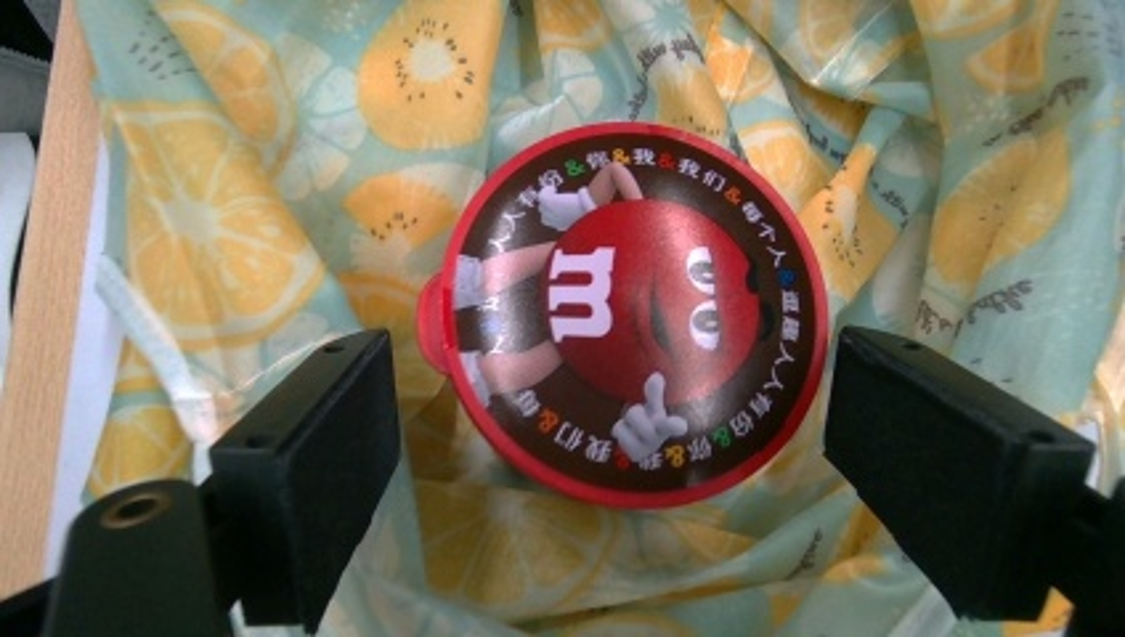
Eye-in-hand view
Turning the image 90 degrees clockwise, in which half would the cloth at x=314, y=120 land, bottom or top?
top

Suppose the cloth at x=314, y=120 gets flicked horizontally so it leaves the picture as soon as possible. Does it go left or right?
left

